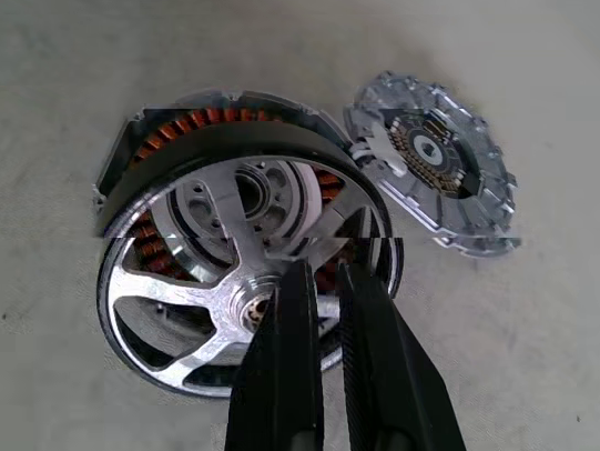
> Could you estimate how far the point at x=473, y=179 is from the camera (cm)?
approx. 19.1 cm
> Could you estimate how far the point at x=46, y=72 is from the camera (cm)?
approx. 16.7 cm
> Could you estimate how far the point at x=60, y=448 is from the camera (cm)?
approx. 12.7 cm
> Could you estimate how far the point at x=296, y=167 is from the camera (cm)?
approx. 11.3 cm
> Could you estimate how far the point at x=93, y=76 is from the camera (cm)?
approx. 17.2 cm
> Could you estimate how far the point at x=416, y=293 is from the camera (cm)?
approx. 18.0 cm
